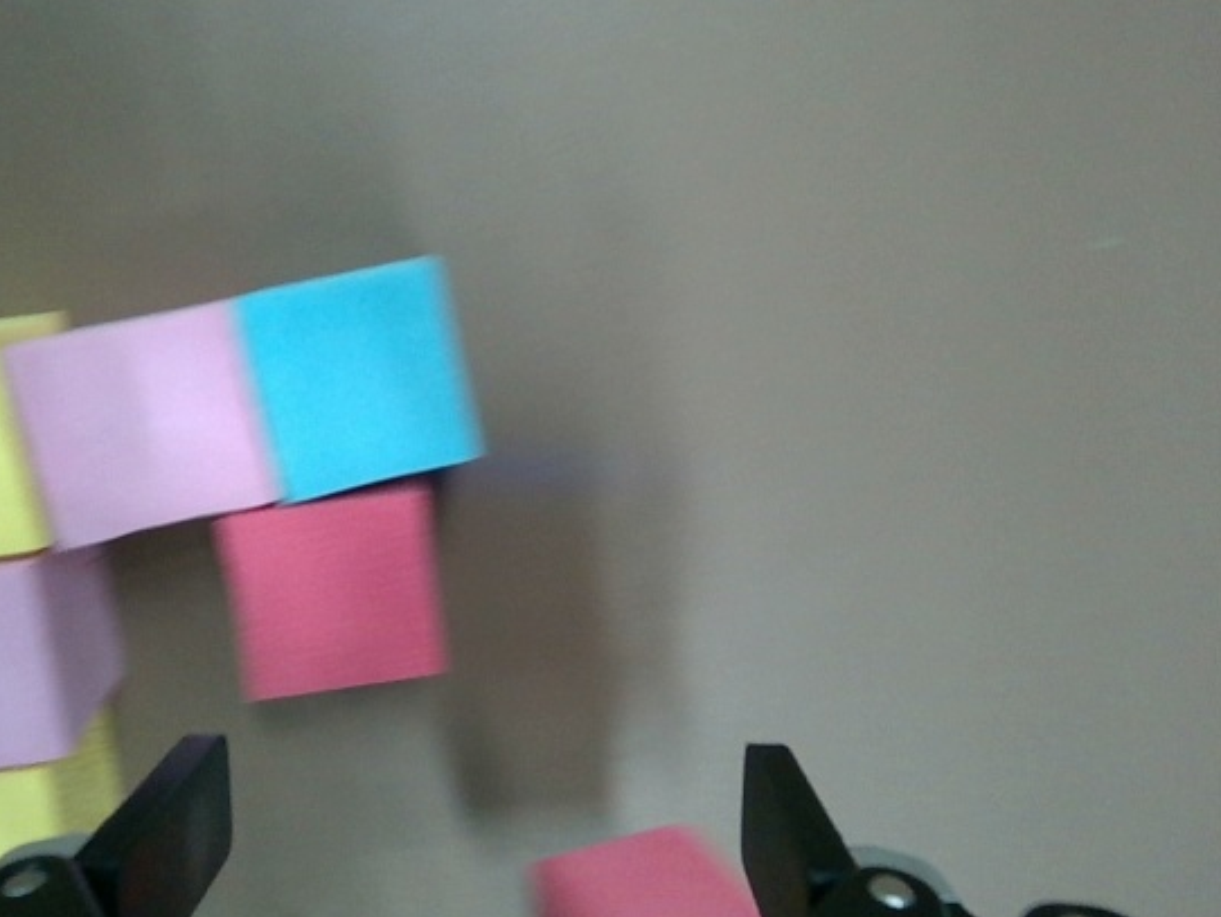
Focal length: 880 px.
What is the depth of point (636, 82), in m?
0.303
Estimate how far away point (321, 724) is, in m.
0.332
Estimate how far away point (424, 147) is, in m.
0.296
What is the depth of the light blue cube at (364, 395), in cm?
25.1
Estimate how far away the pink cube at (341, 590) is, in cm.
26.2
